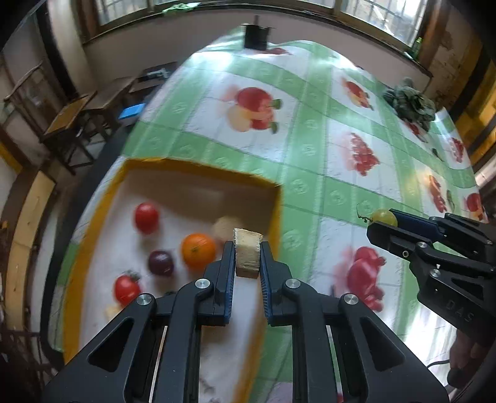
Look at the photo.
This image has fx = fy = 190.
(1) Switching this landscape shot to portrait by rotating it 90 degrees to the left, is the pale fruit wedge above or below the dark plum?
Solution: above
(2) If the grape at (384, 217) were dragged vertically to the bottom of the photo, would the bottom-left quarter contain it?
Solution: no
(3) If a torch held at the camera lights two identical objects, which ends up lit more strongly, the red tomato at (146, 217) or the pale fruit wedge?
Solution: the pale fruit wedge
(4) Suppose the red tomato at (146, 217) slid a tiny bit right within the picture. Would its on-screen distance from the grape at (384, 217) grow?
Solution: no
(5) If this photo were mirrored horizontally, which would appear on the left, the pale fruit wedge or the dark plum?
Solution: the pale fruit wedge
